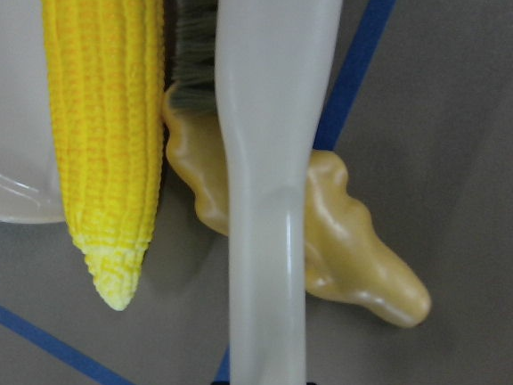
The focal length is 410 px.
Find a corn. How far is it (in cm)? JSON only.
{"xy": [101, 16], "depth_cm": 15.3}
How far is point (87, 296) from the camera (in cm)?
21.7
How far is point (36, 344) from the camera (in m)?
0.23
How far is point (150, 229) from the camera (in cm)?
17.9
